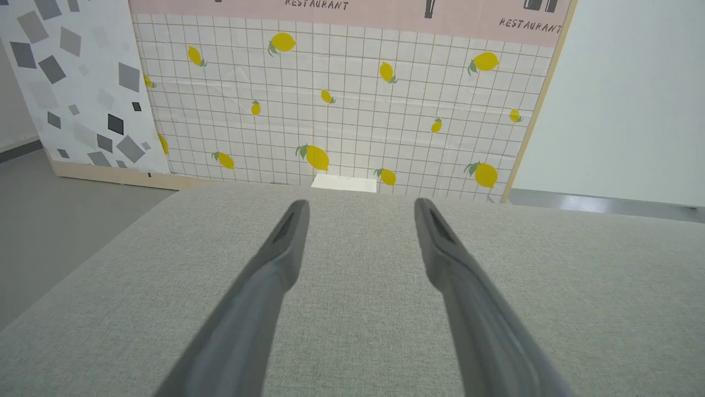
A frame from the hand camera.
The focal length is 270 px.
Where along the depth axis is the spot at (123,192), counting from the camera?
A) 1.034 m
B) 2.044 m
A) 1.034 m
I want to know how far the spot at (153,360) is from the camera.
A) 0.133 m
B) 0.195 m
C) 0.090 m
B) 0.195 m
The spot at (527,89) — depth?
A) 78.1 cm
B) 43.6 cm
A) 78.1 cm
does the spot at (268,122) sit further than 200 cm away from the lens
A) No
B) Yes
A) No
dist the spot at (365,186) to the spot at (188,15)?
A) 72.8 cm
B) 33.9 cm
A) 72.8 cm
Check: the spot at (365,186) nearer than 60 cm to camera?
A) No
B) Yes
A) No
